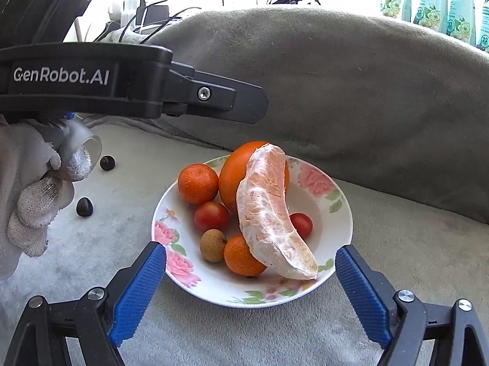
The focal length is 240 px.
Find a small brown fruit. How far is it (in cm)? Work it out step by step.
Pixel: (213, 244)
Edge pixels: (210, 262), (214, 229)
Size in the image = sqrt((214 - 210)^2 + (262 - 229)^2) = 33 px
Real size ≈ 2.8 cm
Depth = focal length * real size / size in the image = 240 * 2.8 / 33 = 20.4 cm
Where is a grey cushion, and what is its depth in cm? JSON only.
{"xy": [247, 353], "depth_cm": 13.8}
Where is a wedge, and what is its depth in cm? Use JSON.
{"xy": [272, 212], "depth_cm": 16.3}
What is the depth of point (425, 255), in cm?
18.0
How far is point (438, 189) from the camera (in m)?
0.212
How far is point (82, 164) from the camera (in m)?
0.106
